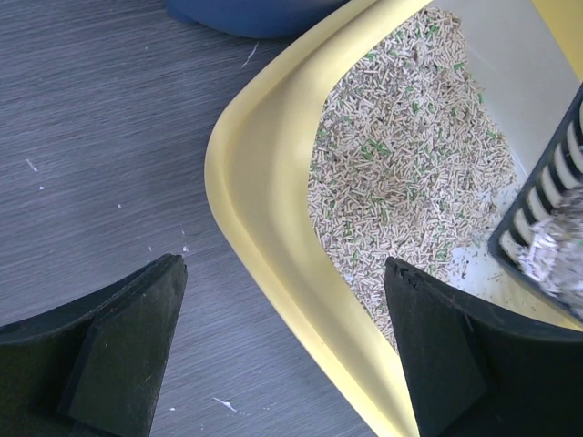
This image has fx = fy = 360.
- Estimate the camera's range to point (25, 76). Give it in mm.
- Around 256 mm.
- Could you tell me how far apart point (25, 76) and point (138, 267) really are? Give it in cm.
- Around 16.0 cm.
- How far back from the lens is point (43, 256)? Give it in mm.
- Around 266 mm.
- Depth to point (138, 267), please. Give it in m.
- Around 0.281 m.
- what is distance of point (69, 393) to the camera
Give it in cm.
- Around 7.0 cm.
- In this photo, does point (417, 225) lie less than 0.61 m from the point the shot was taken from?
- Yes.
